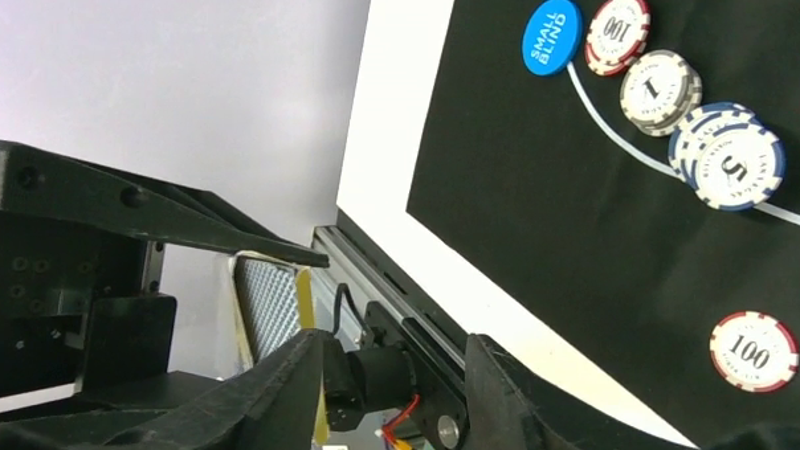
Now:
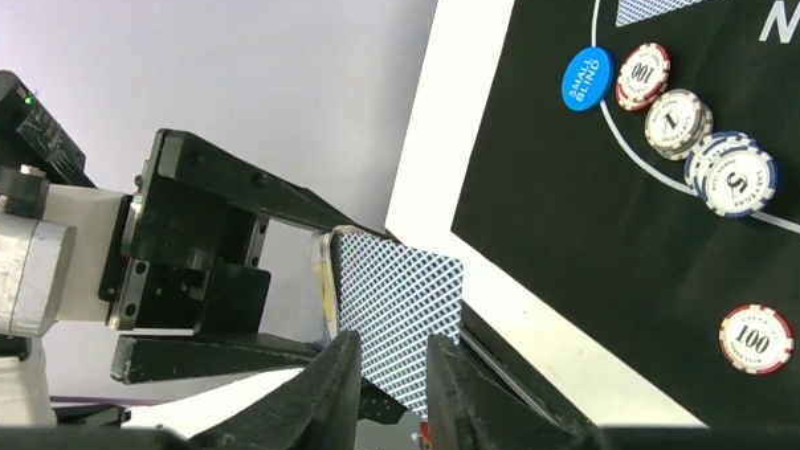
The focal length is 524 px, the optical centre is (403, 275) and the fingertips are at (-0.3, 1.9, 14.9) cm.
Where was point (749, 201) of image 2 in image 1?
[749, 192]
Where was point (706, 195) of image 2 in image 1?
[696, 182]
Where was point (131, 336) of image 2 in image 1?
out of view
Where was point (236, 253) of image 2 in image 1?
[128, 279]
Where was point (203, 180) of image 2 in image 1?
[47, 206]
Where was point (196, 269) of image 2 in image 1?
[65, 314]
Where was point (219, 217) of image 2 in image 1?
[90, 242]
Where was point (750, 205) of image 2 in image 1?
[750, 197]
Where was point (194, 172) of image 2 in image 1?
[31, 197]
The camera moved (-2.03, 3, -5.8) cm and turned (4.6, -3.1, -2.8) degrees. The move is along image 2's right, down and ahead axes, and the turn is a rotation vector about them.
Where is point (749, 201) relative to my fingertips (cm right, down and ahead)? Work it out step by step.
Match in image 1: (749, 192)
Lens distortion: small
Corrected for the turn = (749, 192) rotated by (-4.6, 3.1, 2.8) degrees = (791, 250)
Shift in y = 250 − 201 = 49 px
Pixels from centre = 250 − 275 = -25 px
Depth = (focal length × move down − pixels from centre × move ahead) / shift = (524 × 3 − (-25) × (-5.8)) / 49 = (1572 − 145) / 49 = 1427 / 49 = 29.1 cm
Right of the camera ≈ 19.5 cm
Down from the camera ≈ -4.2 cm
Offset = (right, down, depth) − fingertips = (19.5, -4.2, 29.1) − (-0.3, 1.9, 14.9) = (19.8, -6.1, 14.2) cm
Between the fingers? no
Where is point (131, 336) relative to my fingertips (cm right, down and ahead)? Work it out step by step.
Match in image 1: out of view, so can't triangulate
Depth by eye ≈ 23.2 cm
Right of the camera ≈ -12.2 cm
Down from the camera ≈ 2.7 cm
Offset = (right, down, depth) − fingertips = (-12.2, 2.7, 23.2) − (-0.3, 1.9, 14.9) = (-11.9, 0.8, 8.3) cm
Between the fingers? no
